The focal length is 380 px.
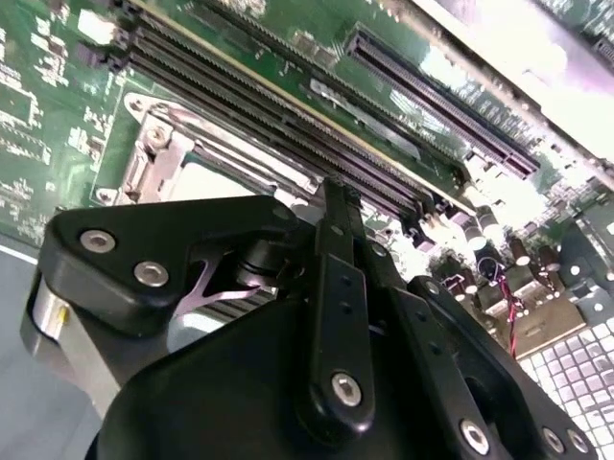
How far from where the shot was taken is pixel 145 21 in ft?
0.424

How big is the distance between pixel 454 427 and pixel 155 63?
14.4 centimetres

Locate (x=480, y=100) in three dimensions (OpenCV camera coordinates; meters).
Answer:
(0.065, -0.048, 0.141)

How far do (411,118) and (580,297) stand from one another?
114 mm

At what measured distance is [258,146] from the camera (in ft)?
0.526

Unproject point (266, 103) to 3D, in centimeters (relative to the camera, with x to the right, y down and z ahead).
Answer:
(-1.5, -4.7, 14.5)

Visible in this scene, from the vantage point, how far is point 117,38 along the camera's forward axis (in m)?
0.123

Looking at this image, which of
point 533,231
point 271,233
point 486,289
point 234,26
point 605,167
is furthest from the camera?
point 486,289

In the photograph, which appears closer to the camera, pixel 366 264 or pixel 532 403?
pixel 532 403

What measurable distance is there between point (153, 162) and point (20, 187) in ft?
0.255

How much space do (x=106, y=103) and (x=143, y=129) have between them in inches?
0.72

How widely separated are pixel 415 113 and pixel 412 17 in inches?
1.33

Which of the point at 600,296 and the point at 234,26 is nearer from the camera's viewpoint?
the point at 234,26

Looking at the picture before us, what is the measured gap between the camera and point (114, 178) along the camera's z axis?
17.8 centimetres

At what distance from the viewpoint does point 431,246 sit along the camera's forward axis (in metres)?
0.167

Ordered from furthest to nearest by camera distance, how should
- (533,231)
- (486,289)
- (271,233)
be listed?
(486,289) → (533,231) → (271,233)

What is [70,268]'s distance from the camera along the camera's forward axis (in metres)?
0.067

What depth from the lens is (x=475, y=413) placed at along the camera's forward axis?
69mm

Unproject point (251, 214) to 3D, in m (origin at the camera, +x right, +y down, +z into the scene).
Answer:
(-0.015, -0.004, 0.106)

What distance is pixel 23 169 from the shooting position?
179 mm

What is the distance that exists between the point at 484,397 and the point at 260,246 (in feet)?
0.221

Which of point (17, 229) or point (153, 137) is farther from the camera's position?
point (17, 229)

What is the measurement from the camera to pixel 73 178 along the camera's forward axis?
180 mm
